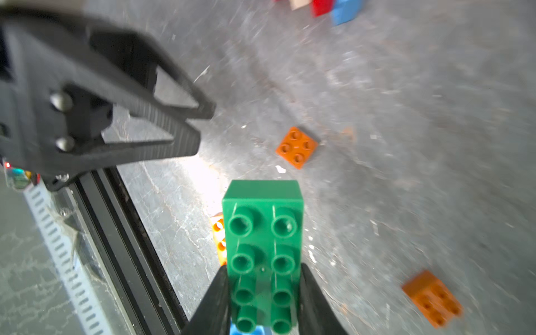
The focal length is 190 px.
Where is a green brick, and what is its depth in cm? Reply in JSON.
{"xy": [263, 205], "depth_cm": 7.5}
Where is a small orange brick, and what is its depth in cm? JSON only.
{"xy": [296, 147], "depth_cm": 19.5}
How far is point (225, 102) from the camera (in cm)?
22.7
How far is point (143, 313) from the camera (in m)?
0.24
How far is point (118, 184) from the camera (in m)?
0.25
